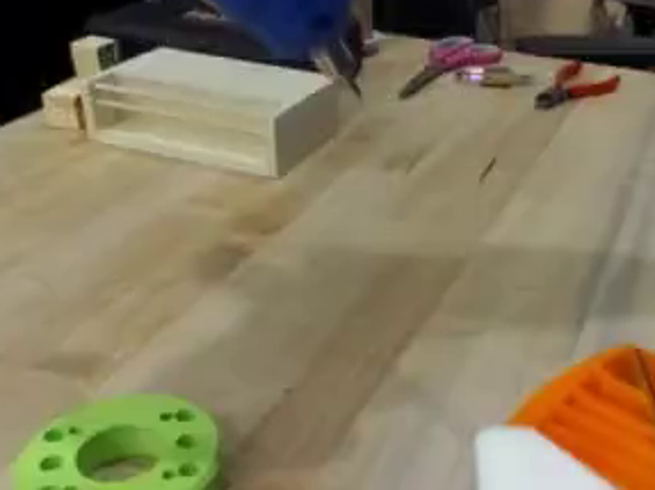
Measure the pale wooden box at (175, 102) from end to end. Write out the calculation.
True span ≈ 21.0 cm
Edge pixels: (88, 85), (334, 134)
Span in the image = √((334 - 88)² + (134 - 85)²) = 251 px
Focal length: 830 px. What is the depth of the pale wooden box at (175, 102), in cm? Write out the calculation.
Distance from the camera = focal length × true span / span in the image = 830 × 21.0 / 251 = 69.4 cm
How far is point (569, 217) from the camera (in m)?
0.624
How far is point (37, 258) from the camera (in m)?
0.547
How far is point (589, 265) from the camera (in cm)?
56.6
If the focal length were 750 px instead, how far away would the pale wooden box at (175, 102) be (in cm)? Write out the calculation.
Distance from the camera = focal length × true span / span in the image = 750 × 21.0 / 251 = 62.7 cm
